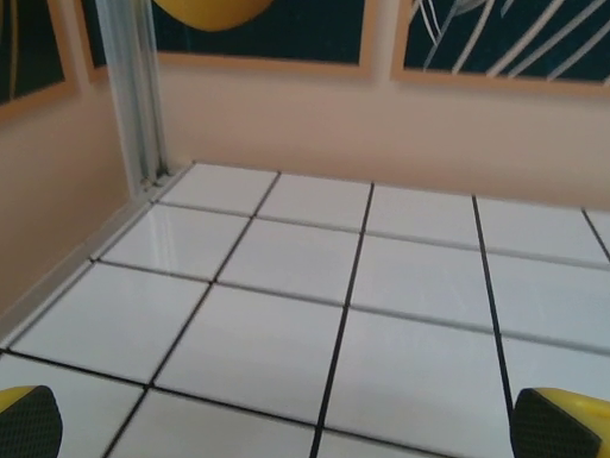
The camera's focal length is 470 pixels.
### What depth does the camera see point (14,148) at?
14.2 inches.

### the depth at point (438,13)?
16.8 inches.

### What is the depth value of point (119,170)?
20.0 inches.

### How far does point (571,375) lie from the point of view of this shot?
11.2 inches.

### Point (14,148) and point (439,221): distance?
14.4 inches.

